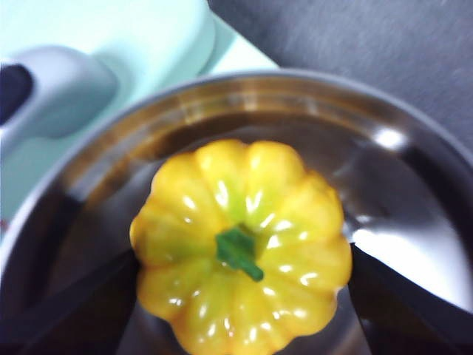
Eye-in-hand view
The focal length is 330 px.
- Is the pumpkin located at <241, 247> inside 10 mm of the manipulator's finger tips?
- no
